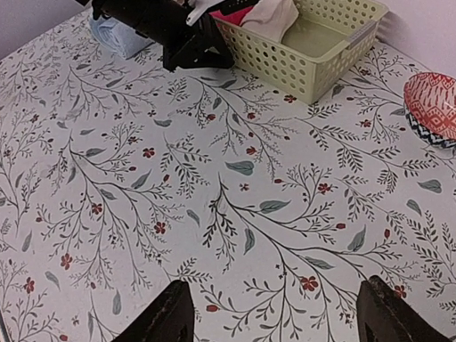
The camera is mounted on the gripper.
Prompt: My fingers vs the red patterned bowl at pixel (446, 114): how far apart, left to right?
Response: 0.243m right or so.

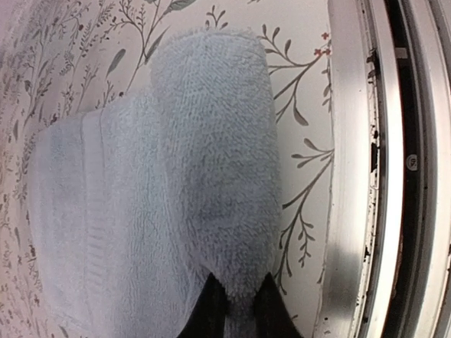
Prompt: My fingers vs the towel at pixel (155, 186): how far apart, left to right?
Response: 0.051m left or so.

